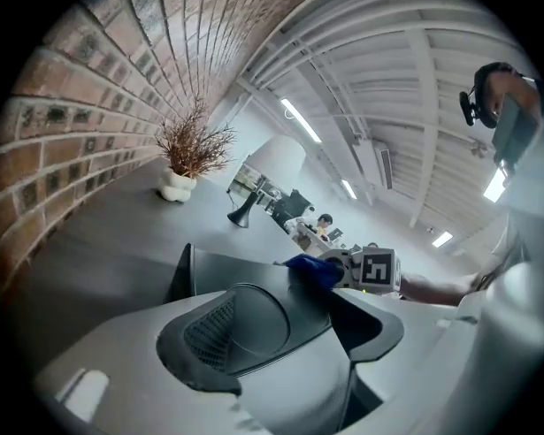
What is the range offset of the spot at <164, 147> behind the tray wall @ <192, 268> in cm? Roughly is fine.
15 cm.

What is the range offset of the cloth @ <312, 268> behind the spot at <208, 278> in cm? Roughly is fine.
14 cm.

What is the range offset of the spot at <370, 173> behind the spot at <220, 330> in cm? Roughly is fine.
250 cm.

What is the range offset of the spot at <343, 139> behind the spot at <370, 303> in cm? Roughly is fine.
217 cm.

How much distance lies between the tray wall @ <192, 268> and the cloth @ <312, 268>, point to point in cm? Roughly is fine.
23 cm.

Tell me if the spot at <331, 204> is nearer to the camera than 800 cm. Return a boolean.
True

